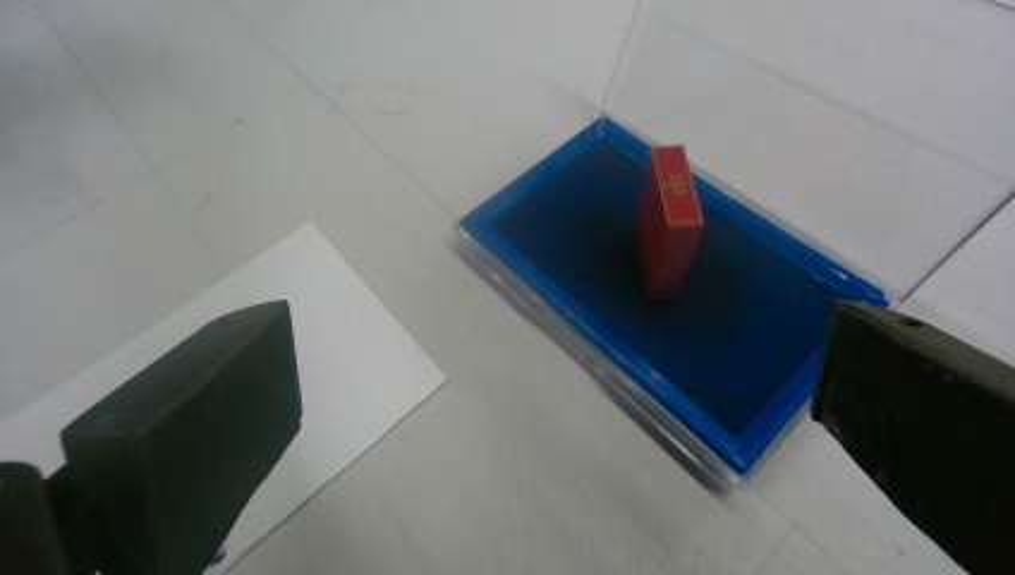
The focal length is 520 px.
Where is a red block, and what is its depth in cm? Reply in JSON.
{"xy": [671, 221], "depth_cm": 14.9}
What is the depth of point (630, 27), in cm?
28.8
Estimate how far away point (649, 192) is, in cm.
17.0
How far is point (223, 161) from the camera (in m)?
0.262
